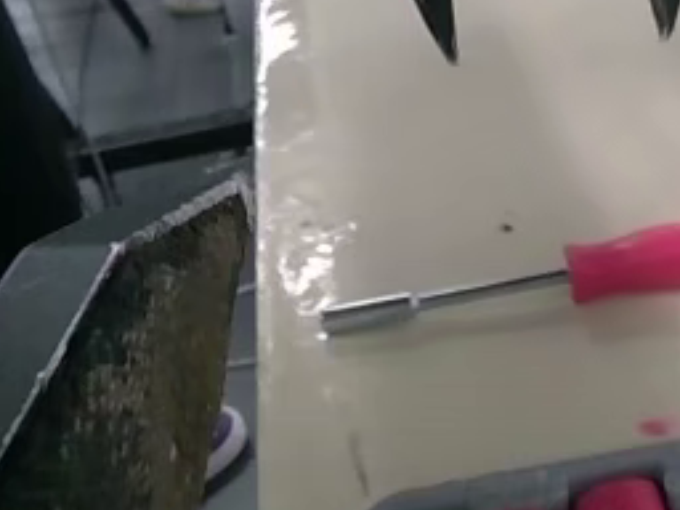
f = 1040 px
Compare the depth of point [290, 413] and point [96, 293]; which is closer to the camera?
Comparing point [290, 413] with point [96, 293], the nearer to the camera is point [96, 293].
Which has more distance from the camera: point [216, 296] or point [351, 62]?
From the camera's viewpoint, the farther of point [351, 62] and point [216, 296] is point [351, 62].
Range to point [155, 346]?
Point [155, 346] has a depth from the camera of 8.0 cm.
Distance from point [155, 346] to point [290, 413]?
Straight-line distance, point [290, 413] to point [155, 346]: 27.9 cm.
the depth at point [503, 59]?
Point [503, 59] appears at a camera distance of 50.9 cm.
